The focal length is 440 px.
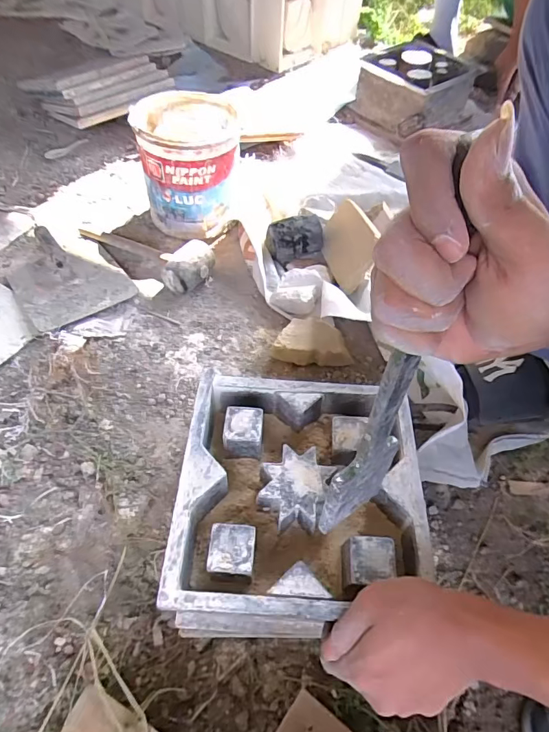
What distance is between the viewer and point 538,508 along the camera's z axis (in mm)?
540

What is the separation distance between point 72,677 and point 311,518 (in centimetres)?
27.9

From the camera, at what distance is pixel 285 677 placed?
1.419ft

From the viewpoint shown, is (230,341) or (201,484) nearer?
(201,484)

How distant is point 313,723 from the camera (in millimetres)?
401

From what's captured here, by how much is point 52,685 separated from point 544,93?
29.74 inches

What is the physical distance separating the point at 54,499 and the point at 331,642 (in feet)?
1.205

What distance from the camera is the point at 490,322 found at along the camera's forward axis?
0.645ft

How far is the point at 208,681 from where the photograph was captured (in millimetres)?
436

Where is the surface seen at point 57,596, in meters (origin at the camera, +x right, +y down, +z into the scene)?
(-0.231, 0.245, 0.473)

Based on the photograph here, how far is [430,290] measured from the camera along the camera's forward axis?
0.609 feet

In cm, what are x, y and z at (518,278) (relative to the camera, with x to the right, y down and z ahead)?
(9.6, -3.5, 17.3)

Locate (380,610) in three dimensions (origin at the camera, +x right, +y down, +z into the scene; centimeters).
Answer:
(7.9, 18.1, 32.9)

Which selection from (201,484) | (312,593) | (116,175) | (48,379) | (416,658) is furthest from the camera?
(116,175)

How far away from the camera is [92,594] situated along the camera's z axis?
47.6cm

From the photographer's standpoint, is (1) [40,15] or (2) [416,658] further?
(1) [40,15]

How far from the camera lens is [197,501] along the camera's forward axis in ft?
1.323

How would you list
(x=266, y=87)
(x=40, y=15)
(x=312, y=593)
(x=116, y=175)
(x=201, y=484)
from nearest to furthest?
(x=312, y=593), (x=201, y=484), (x=116, y=175), (x=266, y=87), (x=40, y=15)

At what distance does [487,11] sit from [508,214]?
2.443m

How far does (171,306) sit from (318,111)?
79.1 centimetres

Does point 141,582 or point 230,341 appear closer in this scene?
point 141,582

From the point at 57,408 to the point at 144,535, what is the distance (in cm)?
21.7

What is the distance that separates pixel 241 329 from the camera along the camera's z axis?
0.705m
